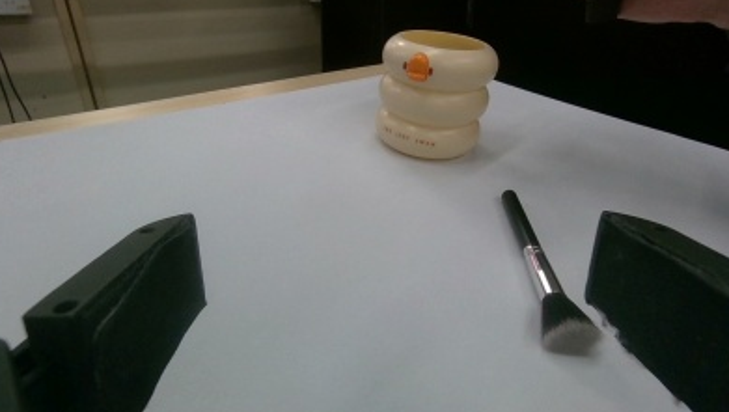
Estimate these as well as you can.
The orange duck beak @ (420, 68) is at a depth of 33 cm.
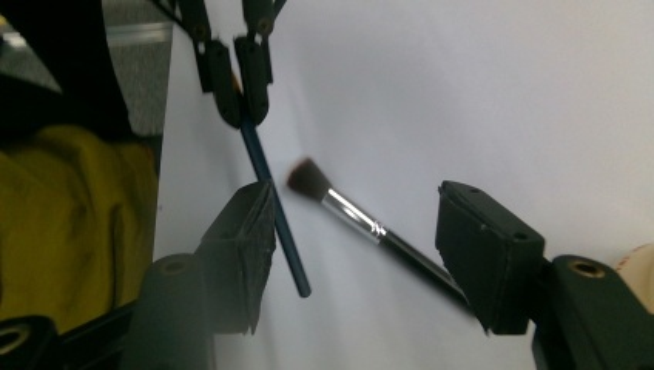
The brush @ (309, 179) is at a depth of 22 cm.
